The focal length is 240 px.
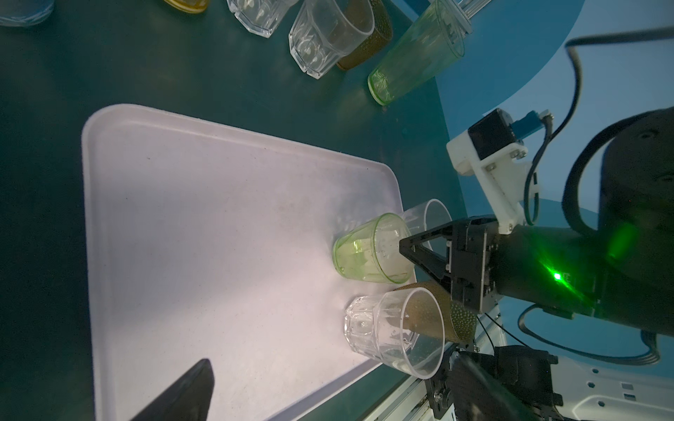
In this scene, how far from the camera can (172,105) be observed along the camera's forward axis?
21.0 cm

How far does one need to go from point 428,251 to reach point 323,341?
147 millimetres

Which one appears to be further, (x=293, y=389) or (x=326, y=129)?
(x=326, y=129)

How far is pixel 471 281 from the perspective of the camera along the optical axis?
188mm

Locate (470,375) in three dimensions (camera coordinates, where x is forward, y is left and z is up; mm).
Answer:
(80, -47, -46)

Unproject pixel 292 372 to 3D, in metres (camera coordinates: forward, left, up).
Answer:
(0.235, 0.039, -0.132)

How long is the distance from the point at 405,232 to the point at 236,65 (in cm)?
26.1

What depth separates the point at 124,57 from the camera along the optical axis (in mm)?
194

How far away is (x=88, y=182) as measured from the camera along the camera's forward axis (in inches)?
6.39

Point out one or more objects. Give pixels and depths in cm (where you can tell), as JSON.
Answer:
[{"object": "lilac tray", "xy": [219, 219], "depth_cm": 21.6}, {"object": "short green glass", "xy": [368, 251]}]

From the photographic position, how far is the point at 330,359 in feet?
0.874

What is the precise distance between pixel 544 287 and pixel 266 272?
0.226 meters

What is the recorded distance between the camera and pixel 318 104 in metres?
0.332

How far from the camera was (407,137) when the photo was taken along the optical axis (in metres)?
0.485

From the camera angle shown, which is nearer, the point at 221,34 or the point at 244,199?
the point at 244,199

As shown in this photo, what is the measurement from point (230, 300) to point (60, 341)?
0.332 ft

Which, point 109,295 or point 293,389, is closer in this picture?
point 109,295

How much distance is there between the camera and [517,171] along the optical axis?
188mm
